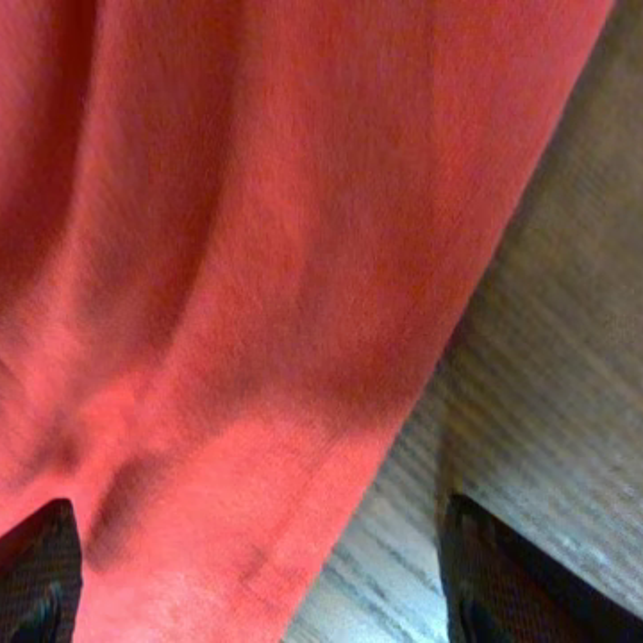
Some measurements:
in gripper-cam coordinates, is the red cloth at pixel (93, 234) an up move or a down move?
up
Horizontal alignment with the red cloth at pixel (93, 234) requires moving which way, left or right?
left
